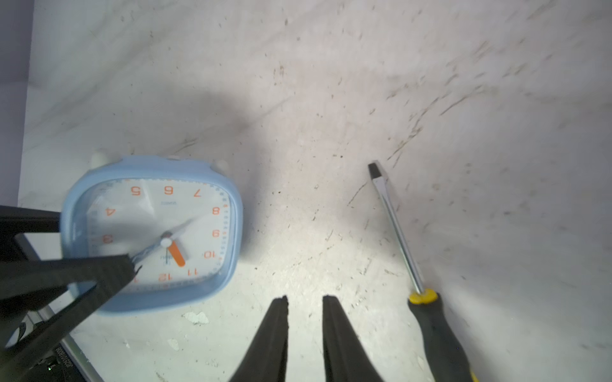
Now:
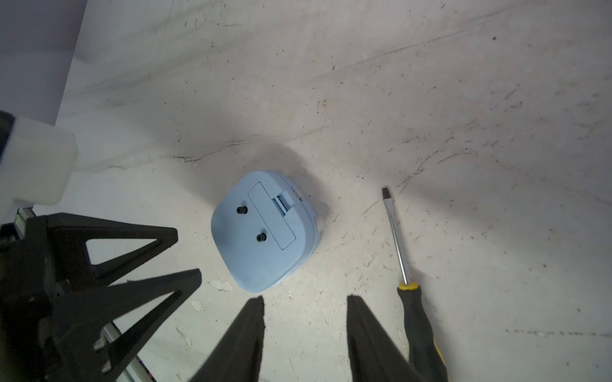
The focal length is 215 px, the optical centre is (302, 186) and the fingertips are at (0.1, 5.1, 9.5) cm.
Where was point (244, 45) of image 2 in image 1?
[183, 24]
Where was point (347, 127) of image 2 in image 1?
[313, 94]
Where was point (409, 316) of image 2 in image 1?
[431, 340]
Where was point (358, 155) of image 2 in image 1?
[332, 127]
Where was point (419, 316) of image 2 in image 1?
[445, 339]
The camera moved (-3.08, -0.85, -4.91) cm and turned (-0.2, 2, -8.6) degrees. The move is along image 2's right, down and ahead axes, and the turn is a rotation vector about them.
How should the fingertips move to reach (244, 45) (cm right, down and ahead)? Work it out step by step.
Same point in image 1: (183, 24)
Lens distortion: small
Without the rotation = (183, 24) rotated by (0.2, -2, 8.6) degrees = (199, 3)
Shift in x = 199 - 244 = -45 px
Pixels from centre = 199 - 302 = -103 px
Depth = (focal length * move right - pixels from centre * move ahead) / shift = (215 * (-3.08) - (-103) * (-4.91)) / (-45) = (-662.2 - 505.73) / (-45) = -1167.93 / (-45) = 26.0 cm
Right of the camera ~ -7.0 cm
Down from the camera ~ -15.9 cm
From the fingertips = (right, down, depth) - fingertips = (-7.0, -15.9, 26.0) - (0.1, 5.1, 9.5) = (-7.1, -21.0, 16.5) cm
Between the fingers? no
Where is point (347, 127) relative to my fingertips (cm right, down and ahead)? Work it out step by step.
Same point in image 1: (313, 94)
Lens distortion: small
Without the rotation = (313, 94) rotated by (0.2, -2, 8.6) degrees = (319, 95)
Shift in y = 95 - 127 = -32 px
Pixels from centre = 95 - 186 = -91 px
Depth = (focal length * move down - pixels from centre * move ahead) / shift = (215 * (-0.85) - (-91) * (-4.91)) / (-32) = (-182.75 - 446.81) / (-32) = -629.56 / (-32) = 19.7 cm
Right of the camera ~ 4.2 cm
Down from the camera ~ -5.0 cm
From the fingertips = (right, down, depth) - fingertips = (4.2, -5.0, 19.7) - (0.1, 5.1, 9.5) = (4.1, -10.1, 10.2) cm
Between the fingers? no
